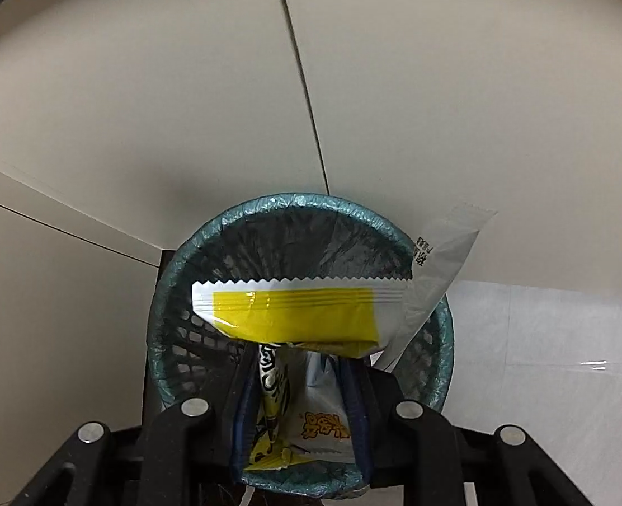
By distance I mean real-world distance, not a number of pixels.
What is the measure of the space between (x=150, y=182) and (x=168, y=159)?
0.076m

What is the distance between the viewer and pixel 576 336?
693 mm

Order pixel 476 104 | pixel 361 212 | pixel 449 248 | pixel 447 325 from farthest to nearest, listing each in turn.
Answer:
pixel 361 212 → pixel 447 325 → pixel 476 104 → pixel 449 248

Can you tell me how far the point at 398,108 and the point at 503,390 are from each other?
792mm

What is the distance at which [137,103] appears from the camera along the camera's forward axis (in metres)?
0.193

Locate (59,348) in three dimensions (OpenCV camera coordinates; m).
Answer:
(-0.428, 0.161, 0.457)

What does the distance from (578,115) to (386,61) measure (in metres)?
0.111

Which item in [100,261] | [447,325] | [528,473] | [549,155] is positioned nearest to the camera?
[528,473]

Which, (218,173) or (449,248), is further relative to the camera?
(218,173)

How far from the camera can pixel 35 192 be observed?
0.386 metres

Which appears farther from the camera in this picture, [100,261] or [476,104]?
[100,261]

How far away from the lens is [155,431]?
0.063 meters

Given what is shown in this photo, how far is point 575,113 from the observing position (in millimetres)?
134

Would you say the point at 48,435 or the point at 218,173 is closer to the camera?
the point at 218,173

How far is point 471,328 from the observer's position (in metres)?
0.746

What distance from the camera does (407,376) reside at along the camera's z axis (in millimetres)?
326

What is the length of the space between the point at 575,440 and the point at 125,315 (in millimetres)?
1183

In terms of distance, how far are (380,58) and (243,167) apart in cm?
16.8

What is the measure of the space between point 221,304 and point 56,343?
56.0 cm

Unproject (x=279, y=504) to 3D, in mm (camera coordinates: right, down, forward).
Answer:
(-46, 386, 427)

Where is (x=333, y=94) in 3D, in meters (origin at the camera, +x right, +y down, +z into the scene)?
(0.012, -0.086, 0.173)

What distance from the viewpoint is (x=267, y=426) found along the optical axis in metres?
0.098

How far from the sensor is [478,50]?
0.120 metres
